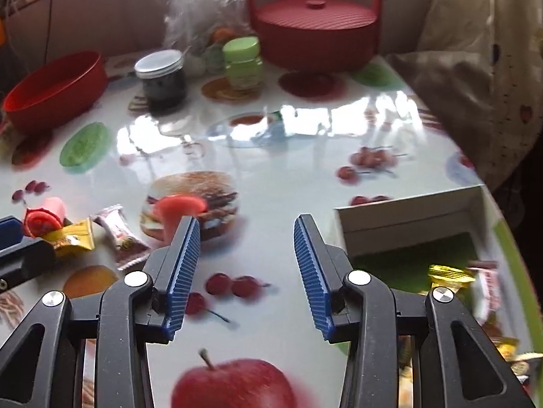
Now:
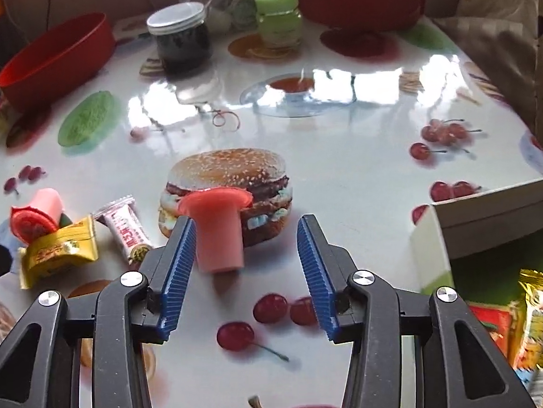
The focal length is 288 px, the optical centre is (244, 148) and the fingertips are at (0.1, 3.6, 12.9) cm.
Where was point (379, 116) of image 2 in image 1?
[316, 146]
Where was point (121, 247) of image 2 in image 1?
[112, 240]
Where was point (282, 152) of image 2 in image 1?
[236, 175]
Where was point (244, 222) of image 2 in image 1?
[202, 223]
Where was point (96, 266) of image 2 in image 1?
[91, 255]
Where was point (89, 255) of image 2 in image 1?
[87, 246]
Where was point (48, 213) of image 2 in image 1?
[56, 214]
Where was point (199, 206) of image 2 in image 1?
[167, 209]
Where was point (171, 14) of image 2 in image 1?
[155, 61]
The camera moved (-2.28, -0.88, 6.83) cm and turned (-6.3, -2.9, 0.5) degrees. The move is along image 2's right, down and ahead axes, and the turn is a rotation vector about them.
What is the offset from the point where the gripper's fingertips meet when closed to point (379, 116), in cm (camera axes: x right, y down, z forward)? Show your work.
Match in image 1: (316, 146)
Lens distortion: too large to triangulate
Depth by eye ~ 22.3 cm
Right of the camera ~ 11.4 cm
Down from the camera ~ -2.7 cm
From the fingertips = (right, down, depth) - fingertips = (11.4, -2.7, 22.3) - (0.1, 3.6, 12.9) = (11.3, -6.3, 9.4) cm
If I closed now, would that point be between the fingertips? no
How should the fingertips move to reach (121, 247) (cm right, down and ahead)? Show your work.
Match in image 1: (112, 240)
Lens distortion: large, but it mostly cancels out here
Without the rotation = (112, 240) rotated by (6.3, 2.9, -0.5) degrees = (133, 206)
Shift in y = 206 - 247 = -41 px
Pixels from centre = 206 - 148 = 58 px
Depth = (focal length * move down - pixels from centre * move ahead) / shift = (288 * (-0.88) - 58 * 6.83) / (-41) = (-253.44 - 396.14) / (-41) = -649.58 / (-41) = 15.8 cm
Right of the camera ~ -7.5 cm
Down from the camera ~ 6.1 cm
From the fingertips = (right, down, depth) - fingertips = (-7.5, 6.1, 15.8) - (0.1, 3.6, 12.9) = (-7.6, 2.5, 2.9) cm
If I closed now, would that point be between the fingertips? no
